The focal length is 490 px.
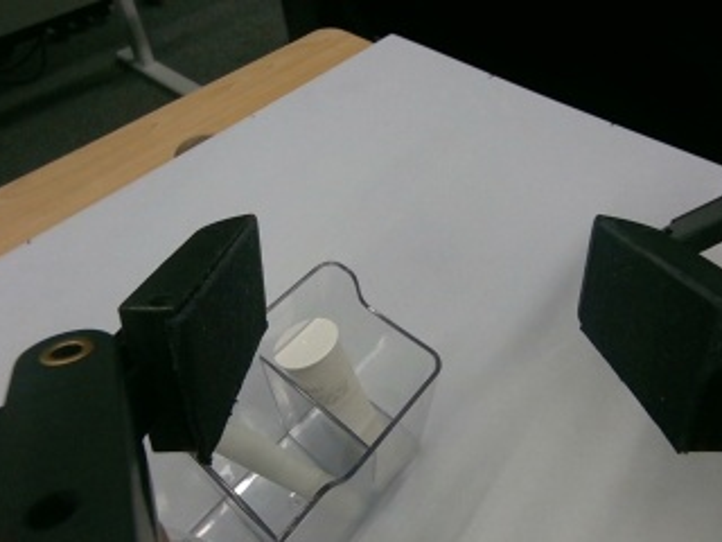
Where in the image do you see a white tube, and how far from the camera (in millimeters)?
(328, 378), 210 millimeters

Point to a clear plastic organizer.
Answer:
(355, 391)

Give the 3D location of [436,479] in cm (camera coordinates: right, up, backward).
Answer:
(3.8, -10.4, -24.2)

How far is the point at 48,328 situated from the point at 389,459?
0.752 feet

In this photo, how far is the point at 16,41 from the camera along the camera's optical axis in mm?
1493

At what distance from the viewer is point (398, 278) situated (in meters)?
0.321

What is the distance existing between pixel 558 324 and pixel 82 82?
196.5 cm

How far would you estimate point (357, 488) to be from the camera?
6.96 inches

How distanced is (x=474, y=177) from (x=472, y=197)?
23 millimetres

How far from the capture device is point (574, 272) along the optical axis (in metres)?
0.320

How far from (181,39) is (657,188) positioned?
6.501ft

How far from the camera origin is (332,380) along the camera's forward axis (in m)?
0.213

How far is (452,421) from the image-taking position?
0.260 meters

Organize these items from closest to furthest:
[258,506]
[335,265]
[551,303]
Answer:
[335,265]
[258,506]
[551,303]

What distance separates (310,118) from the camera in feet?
1.421

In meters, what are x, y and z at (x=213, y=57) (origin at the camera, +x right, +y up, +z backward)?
(-0.541, 0.785, -1.829)

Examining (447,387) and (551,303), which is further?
(551,303)

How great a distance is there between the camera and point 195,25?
1.986 m

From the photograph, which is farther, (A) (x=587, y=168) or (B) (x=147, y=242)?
(A) (x=587, y=168)
